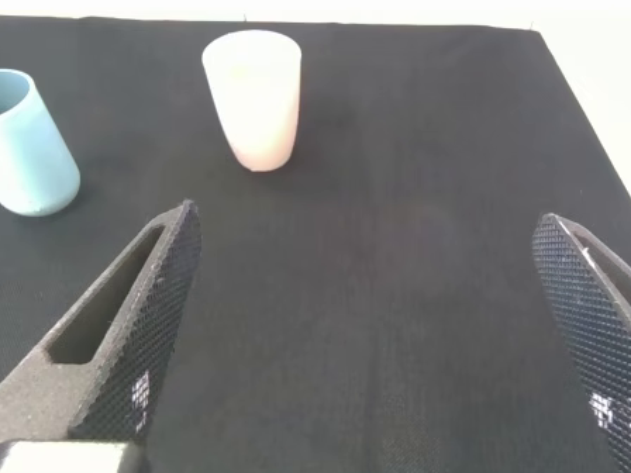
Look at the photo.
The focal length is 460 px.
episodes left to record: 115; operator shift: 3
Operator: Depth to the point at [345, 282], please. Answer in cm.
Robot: 38.1 cm
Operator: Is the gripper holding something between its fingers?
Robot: No, there is nothing between the fingers.
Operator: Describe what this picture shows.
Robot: Two open gripper fingers reach over a dark cloth-like surface, with a light blue cup at the left and a pale whitish-pink cup near the top.
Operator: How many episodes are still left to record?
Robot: 115 episodes
